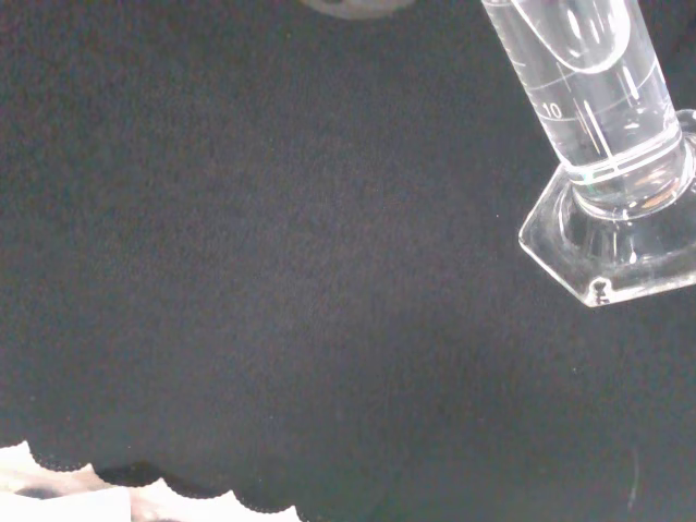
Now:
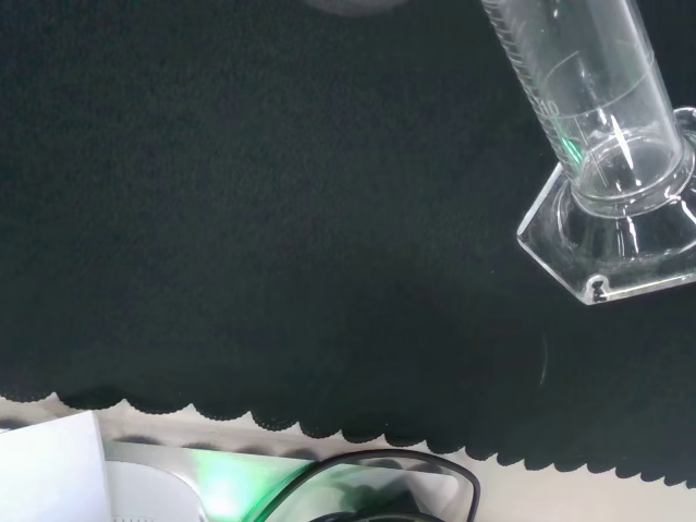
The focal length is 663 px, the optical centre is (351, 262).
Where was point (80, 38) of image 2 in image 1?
[142, 96]
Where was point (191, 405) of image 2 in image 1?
[230, 493]
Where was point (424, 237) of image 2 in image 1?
[495, 324]
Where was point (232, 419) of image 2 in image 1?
[274, 512]
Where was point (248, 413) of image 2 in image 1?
[292, 508]
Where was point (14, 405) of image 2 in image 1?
[48, 474]
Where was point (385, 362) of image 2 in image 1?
[447, 463]
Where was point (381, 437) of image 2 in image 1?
out of view
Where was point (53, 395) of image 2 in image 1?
[89, 466]
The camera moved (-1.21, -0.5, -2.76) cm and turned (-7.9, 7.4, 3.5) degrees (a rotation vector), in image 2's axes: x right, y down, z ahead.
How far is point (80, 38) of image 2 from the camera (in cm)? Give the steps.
Match in image 1: (142, 96)
Lens distortion: small
Without the rotation = (142, 96) rotated by (7.9, -7.4, -3.5) degrees = (17, 0)
Shift in x = 17 − 80 = -63 px
Pixels from centre = 17 − 351 = -334 px
Depth = (focal length × move right − pixels from centre × move ahead) / shift = (663 × (-1.21) − (-334) × (-2.76)) / (-63) = (-802.23 − 921.84) / (-63) = -1724.07 / (-63) = 27.4 cm
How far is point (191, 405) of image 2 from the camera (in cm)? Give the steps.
Match in image 1: (230, 493)
Lens distortion: small
Without the rotation = (230, 493) rotated by (7.9, -7.4, -3.5) degrees = (157, 409)
Shift in x = 157 − 191 = -34 px
Pixels from centre = 157 − 351 = -194 px
Depth = (focal length × move right − pixels from centre × move ahead) / shift = (663 × (-1.21) − (-194) × (-2.76)) / (-34) = (-802.23 − 535.44) / (-34) = -1337.67 / (-34) = 39.3 cm
